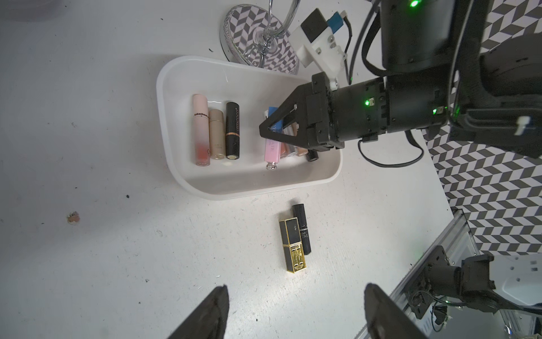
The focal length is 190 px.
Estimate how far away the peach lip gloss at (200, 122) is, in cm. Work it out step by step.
Physical size: about 10.2 cm
Edges: (200, 94), (202, 166)
Size in pixels = sqrt((202 - 200)^2 + (166 - 94)^2) = 72 px
Depth = focal length * physical size / size in pixels = 190 * 10.2 / 72 = 26.9 cm
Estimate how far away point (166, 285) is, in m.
0.227
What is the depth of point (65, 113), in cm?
21.8
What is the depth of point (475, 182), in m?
0.580
